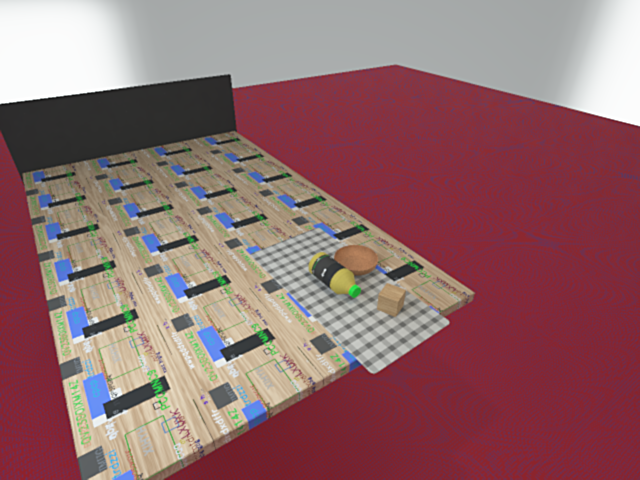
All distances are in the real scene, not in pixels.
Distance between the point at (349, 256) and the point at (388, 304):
24.4 cm
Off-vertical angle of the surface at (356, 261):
89 deg
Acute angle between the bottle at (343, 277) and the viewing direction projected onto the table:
39 deg
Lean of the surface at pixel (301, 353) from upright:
90 deg
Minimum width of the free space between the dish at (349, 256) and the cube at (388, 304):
8.6 cm
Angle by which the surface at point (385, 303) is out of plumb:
1 deg
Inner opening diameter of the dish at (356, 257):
11.9 cm
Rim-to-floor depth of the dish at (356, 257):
2.9 cm
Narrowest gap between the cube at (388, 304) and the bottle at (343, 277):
5.0 cm
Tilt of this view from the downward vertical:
56 deg
